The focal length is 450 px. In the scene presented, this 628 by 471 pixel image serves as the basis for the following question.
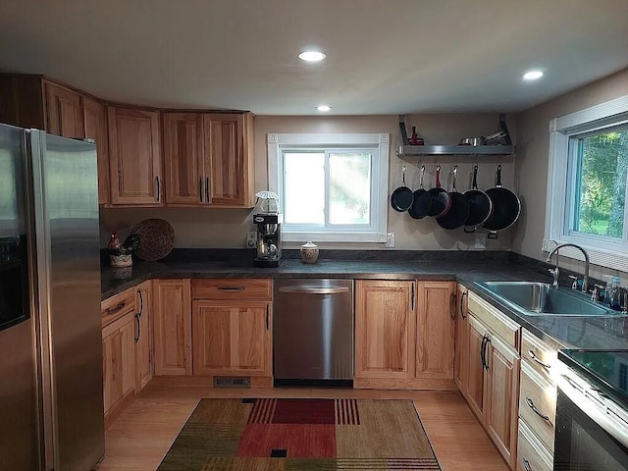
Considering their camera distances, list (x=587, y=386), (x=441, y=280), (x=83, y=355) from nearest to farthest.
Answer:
1. (x=587, y=386)
2. (x=83, y=355)
3. (x=441, y=280)

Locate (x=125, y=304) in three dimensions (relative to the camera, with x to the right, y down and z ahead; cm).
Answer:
(-121, 44, 292)

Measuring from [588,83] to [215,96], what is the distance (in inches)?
89.4

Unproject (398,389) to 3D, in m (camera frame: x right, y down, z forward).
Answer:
(0.63, 1.14, 3.38)

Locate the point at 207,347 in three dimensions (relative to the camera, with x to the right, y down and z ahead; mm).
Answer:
(-791, 835, 3381)

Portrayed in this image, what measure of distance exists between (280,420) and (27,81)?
2.49 metres

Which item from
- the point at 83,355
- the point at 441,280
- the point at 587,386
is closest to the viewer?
the point at 587,386

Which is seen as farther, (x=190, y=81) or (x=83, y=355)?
(x=190, y=81)

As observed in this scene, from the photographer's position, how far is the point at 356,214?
3.92m

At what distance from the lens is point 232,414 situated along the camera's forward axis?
302 cm

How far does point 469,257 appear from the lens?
379cm

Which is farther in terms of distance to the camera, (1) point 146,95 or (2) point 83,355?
(1) point 146,95

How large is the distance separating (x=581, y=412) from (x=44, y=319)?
2053 millimetres

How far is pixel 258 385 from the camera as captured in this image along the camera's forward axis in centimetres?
343

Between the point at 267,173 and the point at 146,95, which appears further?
the point at 267,173

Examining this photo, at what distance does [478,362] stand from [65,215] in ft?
7.86

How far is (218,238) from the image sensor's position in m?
3.89

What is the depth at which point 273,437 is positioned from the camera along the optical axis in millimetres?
2732

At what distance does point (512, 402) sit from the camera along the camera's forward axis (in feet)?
7.39

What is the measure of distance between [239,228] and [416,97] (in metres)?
1.78

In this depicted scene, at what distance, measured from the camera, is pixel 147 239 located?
149 inches

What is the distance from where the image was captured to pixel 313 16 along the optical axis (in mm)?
1636

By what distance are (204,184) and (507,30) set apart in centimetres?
241
